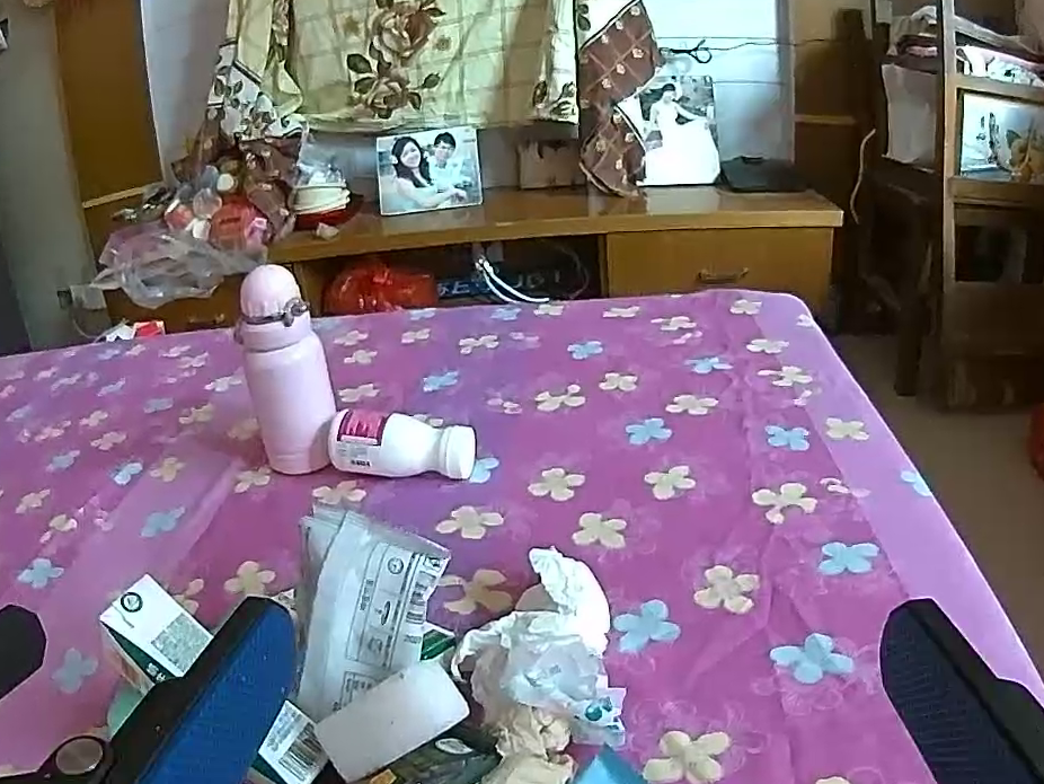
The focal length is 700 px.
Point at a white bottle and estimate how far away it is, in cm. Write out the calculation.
Pixel: (392, 446)
Opposite edges: (327, 437), (475, 455)
Span in pixels = sqrt((475 - 327)**2 + (455 - 437)**2) = 149 px
True span ~ 11.6 cm
Depth = focal length * true span / span in pixels = 700 * 11.6 / 149 = 54.5 cm
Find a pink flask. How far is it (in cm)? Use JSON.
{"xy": [286, 364], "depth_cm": 50.2}
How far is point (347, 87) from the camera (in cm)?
151.8
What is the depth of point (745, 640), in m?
0.36
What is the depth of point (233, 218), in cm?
144.9
